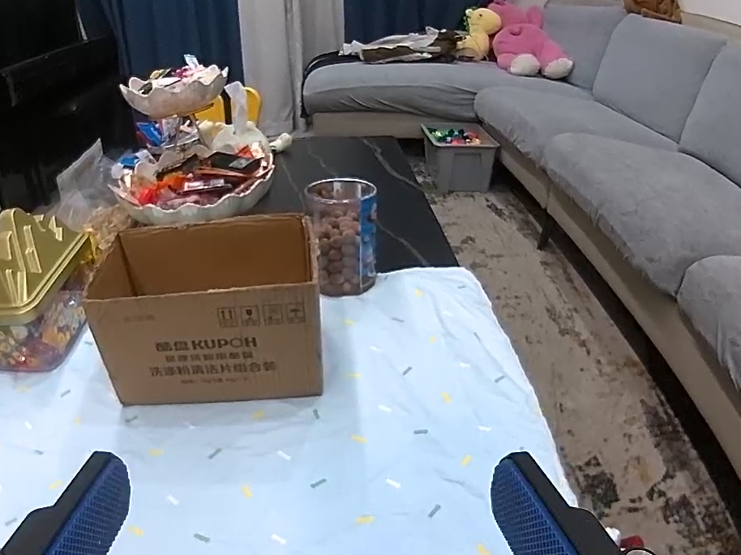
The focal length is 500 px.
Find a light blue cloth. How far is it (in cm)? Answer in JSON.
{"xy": [271, 485], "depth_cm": 45.1}
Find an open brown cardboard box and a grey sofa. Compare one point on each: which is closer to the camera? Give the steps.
Open brown cardboard box: pixel (215, 315), depth ≈ 46.7 cm
Grey sofa: pixel (709, 177), depth ≈ 104.6 cm
Comparison: 46.7 < 104.6
Closer: open brown cardboard box
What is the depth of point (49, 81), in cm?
182.1
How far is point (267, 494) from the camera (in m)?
0.442
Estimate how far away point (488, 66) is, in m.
2.162
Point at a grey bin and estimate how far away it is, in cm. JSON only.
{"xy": [458, 157], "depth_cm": 182.7}
